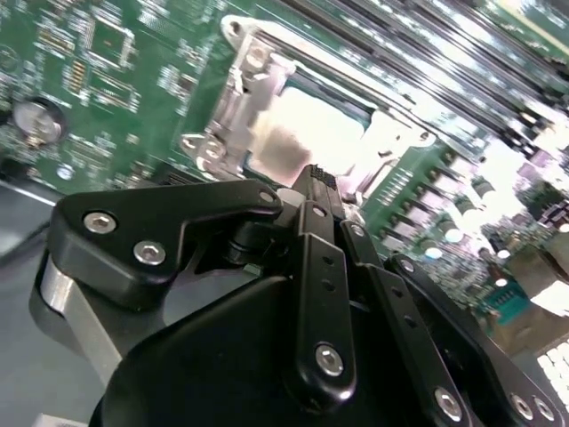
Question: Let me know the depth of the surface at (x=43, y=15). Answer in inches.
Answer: Close to 5.6in.

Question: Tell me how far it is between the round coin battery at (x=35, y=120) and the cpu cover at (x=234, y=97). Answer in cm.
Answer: Roughly 9.5cm.

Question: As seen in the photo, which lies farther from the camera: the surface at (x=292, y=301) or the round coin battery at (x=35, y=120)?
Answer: My answer is the round coin battery at (x=35, y=120).

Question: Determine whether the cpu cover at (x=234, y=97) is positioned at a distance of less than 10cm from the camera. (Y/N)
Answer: N

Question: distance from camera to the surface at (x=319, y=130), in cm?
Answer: Its depth is about 15.4cm.

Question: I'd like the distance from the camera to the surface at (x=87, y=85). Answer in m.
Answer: That's 0.156m.

